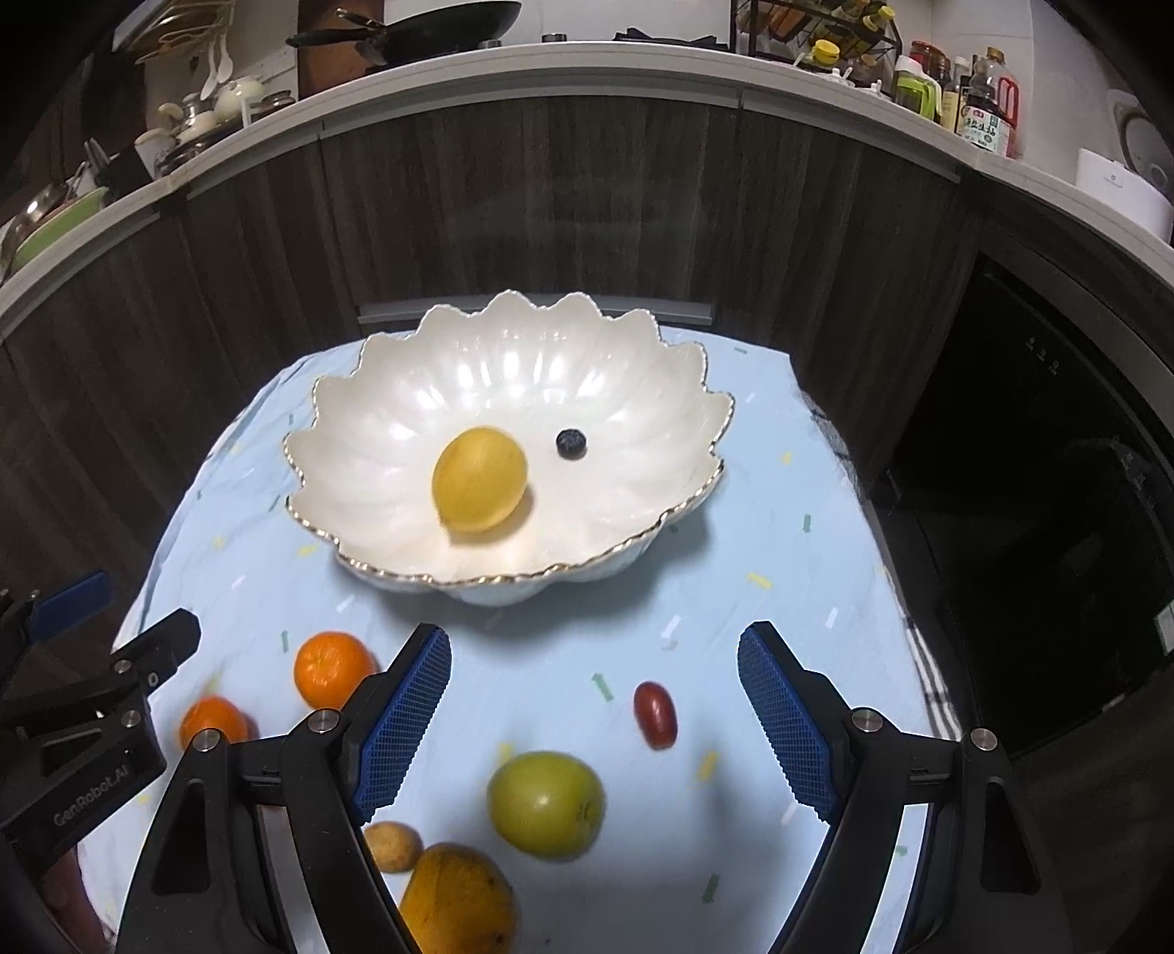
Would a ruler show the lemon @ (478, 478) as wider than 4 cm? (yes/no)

yes

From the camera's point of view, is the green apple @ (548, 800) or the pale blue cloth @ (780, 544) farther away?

the pale blue cloth

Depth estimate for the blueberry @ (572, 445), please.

approx. 302 mm

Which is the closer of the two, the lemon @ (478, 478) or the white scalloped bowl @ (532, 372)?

the lemon

